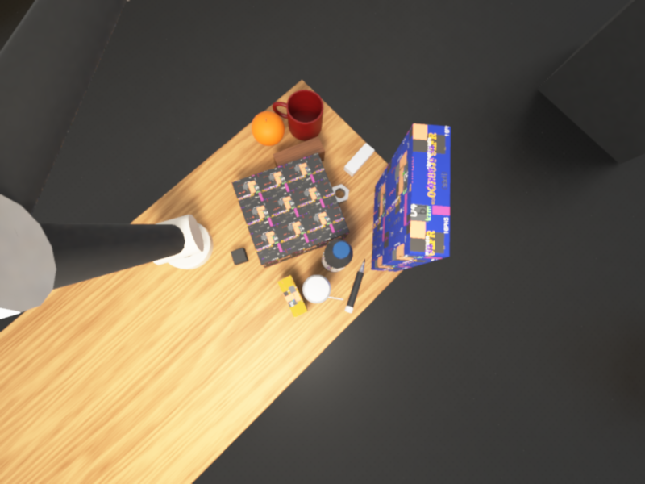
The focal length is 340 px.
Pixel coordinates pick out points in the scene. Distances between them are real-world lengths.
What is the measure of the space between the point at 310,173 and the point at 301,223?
11.1cm

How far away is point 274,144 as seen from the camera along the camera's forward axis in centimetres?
79.8

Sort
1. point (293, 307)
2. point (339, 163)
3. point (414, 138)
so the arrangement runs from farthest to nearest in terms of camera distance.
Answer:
1. point (339, 163)
2. point (293, 307)
3. point (414, 138)

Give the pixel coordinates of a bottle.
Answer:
(337, 255)

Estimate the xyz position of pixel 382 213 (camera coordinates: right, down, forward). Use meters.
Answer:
(0.123, -0.059, 0.702)

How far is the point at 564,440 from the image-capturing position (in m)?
1.568

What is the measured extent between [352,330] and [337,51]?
1.459 metres

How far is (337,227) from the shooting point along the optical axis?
2.353 ft

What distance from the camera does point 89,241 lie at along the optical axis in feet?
1.097

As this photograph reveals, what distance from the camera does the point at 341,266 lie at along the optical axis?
2.165 feet

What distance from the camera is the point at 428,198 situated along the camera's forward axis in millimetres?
503

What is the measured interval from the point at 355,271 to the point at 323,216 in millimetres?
155

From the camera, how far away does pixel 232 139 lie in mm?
820

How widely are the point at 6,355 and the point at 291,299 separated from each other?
0.617 m

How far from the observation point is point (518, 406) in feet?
5.191

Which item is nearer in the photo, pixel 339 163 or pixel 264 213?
pixel 264 213

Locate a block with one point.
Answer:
(359, 160)

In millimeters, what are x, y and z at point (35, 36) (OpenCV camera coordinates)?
(-242, -173, 287)

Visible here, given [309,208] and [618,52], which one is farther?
[618,52]

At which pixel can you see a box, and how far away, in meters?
(290, 210), 0.718 meters
